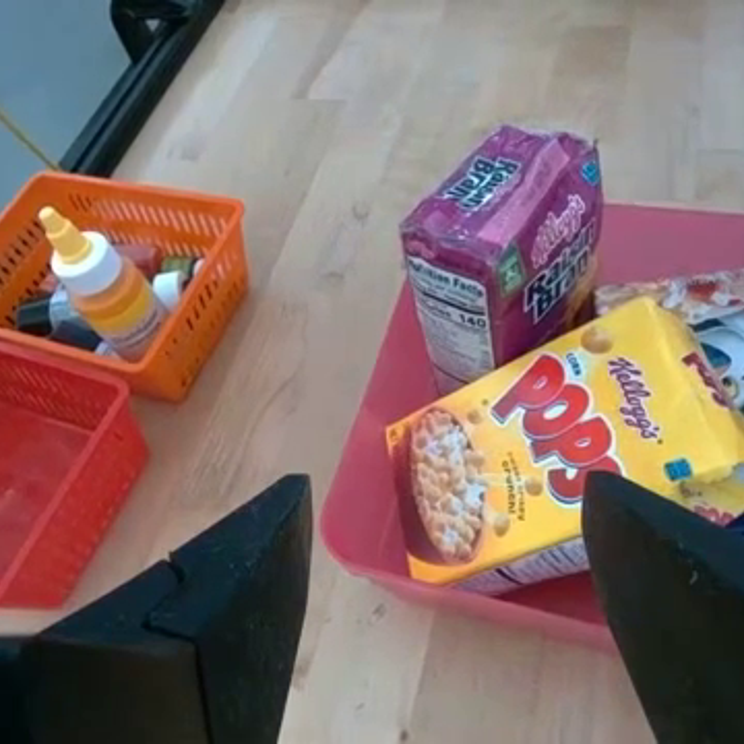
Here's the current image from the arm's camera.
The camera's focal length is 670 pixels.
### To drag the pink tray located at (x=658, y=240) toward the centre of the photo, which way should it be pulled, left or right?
left

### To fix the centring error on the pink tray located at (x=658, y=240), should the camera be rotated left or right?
right

